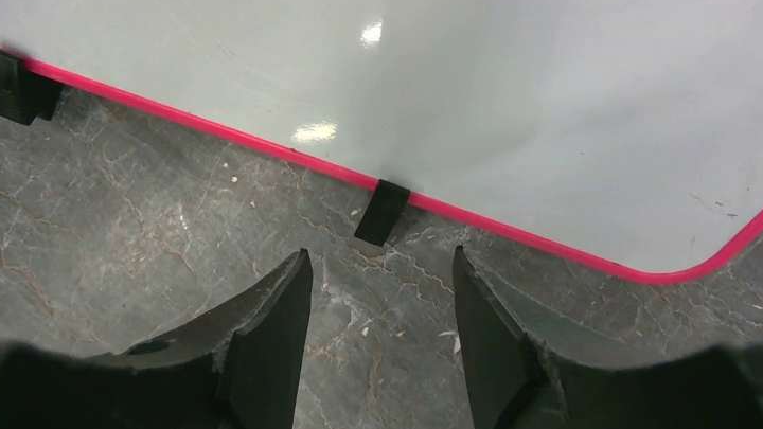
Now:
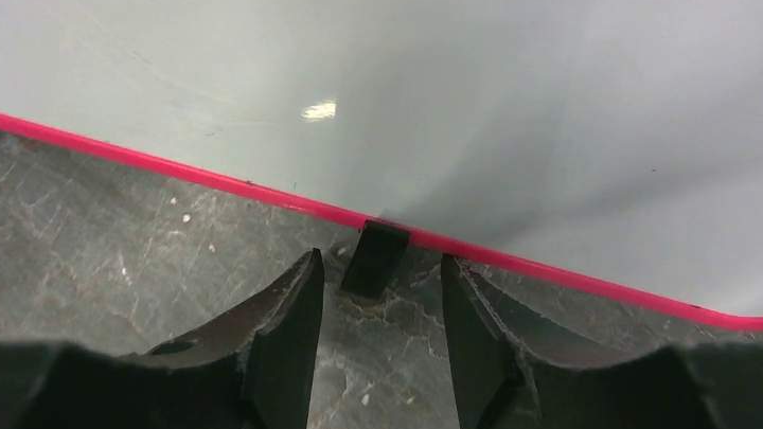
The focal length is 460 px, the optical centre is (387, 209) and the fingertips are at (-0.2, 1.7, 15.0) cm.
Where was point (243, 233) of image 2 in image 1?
[278, 194]
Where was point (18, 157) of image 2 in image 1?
[106, 123]
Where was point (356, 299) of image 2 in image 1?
[363, 249]
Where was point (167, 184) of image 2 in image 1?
[222, 152]
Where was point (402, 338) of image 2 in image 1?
[397, 283]
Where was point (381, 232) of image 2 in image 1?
[386, 197]
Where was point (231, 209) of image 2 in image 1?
[270, 174]
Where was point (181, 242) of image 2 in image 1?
[229, 197]
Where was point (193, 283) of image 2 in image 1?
[235, 230]
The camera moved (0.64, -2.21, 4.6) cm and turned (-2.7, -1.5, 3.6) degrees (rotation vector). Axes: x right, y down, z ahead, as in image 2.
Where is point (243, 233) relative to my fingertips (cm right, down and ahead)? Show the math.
Match in image 1: (278, 194)
Lens distortion: small
Corrected for the turn = (278, 194) rotated by (2.7, 1.5, -3.6) degrees = (289, 179)
Parallax in y = 179 - 233 = -54 px
Pixels from centre = 179 - 209 = -30 px
Depth = (focal length * move down - pixels from centre * move ahead) / parallax = (460 * (-2.21) - (-30) * 4.6) / (-54) = (-1016.6 - (-138)) / (-54) = -878.6 / (-54) = 16.3 cm
Right of the camera = (x - centre x) * depth / focal length = (243 - 387) * 16.3 / 460 = -5.1 cm
Down from the camera = (y - centre y) * depth / focal length = (233 - 209) * 16.3 / 460 = 0.9 cm
Offset = (right, down, depth) - fingertips = (-5.1, 0.9, 16.3) - (-0.2, 1.7, 15.0) = (-4.9, -0.8, 1.3) cm
Is that point where the fingertips would close? maybe
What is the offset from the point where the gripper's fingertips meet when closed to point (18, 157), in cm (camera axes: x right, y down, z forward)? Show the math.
Match in image 1: (106, 123)
Lens distortion: small
Corrected for the turn = (106, 123) rotated by (2.7, 1.5, -3.6) degrees = (114, 119)
Parallax in x = 114 - 18 = 96 px
Pixels from centre = 114 - 387 = -273 px
Depth = (focal length * move right - pixels from centre * move ahead) / parallax = (460 * 0.64 - (-273) * 4.6) / 96 = (294.4 - (-1255.8)) / 96 = 1550.2 / 96 = 16.1 cm
Right of the camera ≈ -13.1 cm
Down from the camera ≈ -1.8 cm
Offset = (right, down, depth) - fingertips = (-13.1, -1.8, 16.1) - (-0.2, 1.7, 15.0) = (-12.9, -3.5, 1.1) cm
Is that point where the fingertips would close? no
